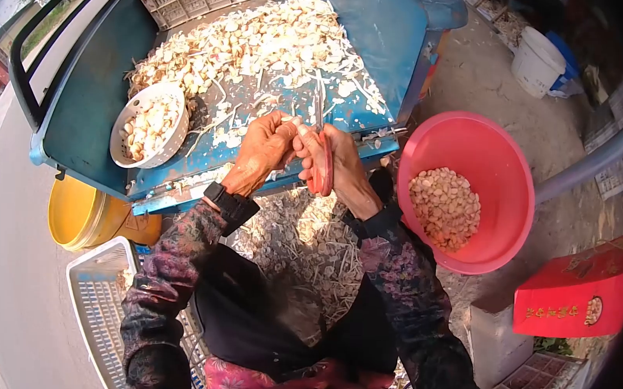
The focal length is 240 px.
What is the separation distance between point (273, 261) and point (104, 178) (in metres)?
0.543

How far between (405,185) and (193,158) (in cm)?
43.8

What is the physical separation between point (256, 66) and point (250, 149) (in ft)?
1.038

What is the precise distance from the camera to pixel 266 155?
28.7 cm

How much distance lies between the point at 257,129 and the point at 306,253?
1.715 ft

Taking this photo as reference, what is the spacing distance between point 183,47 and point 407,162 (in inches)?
23.02

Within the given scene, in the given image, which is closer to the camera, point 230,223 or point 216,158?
point 230,223

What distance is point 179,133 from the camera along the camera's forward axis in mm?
407

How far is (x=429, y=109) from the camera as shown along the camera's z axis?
31.84 inches

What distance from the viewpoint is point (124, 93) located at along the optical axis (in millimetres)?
439

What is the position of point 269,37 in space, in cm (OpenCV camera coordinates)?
(-9.7, -40.0, 50.6)

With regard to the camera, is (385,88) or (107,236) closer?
(385,88)

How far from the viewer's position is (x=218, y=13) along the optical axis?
617mm

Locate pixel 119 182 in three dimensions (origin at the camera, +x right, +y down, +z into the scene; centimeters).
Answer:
(-42.4, -2.4, 40.7)

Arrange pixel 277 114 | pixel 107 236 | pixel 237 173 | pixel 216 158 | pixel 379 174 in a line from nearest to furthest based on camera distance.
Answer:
pixel 237 173 → pixel 277 114 → pixel 216 158 → pixel 107 236 → pixel 379 174

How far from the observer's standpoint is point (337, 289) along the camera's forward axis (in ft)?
2.291

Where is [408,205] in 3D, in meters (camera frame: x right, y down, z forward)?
(0.196, 0.023, 0.457)

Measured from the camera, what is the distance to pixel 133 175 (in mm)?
444

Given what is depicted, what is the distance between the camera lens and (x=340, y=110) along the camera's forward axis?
45.2 cm

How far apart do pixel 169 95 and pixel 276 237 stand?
1.722 feet

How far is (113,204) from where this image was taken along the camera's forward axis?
50.5 cm

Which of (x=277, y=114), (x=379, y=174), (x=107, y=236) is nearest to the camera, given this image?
(x=277, y=114)

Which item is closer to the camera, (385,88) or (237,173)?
(237,173)
